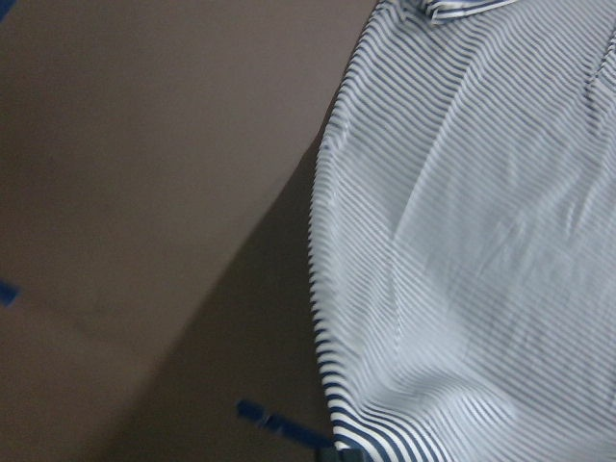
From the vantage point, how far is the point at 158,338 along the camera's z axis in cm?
26.8

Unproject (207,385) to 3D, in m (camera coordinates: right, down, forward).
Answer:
(-0.061, 0.092, 0.272)

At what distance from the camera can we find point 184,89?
0.291 metres

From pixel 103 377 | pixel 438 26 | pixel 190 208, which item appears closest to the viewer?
pixel 103 377

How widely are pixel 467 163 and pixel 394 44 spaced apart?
0.106 metres

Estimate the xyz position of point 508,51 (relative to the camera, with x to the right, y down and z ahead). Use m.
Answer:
(0.166, -0.151, 0.371)

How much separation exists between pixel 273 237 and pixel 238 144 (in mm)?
67

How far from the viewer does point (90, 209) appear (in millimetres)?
265

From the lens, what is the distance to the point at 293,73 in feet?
1.032

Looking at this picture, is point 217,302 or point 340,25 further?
point 340,25

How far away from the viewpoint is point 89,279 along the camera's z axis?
26.1 centimetres

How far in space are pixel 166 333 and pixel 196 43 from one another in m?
0.187

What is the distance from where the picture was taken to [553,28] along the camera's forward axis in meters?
0.391

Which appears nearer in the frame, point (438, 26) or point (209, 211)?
point (209, 211)

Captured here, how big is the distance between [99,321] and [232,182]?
0.383 feet

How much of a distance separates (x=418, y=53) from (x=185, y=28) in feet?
0.565

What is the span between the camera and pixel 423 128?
1.091 ft

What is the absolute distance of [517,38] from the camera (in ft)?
1.232

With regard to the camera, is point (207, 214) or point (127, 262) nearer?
point (127, 262)

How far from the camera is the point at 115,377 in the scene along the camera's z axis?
260 millimetres

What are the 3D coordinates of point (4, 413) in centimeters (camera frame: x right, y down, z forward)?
(-16.6, 9.8, 24.3)

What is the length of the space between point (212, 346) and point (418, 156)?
196 millimetres

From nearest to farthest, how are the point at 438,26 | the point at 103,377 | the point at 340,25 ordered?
the point at 103,377 → the point at 340,25 → the point at 438,26
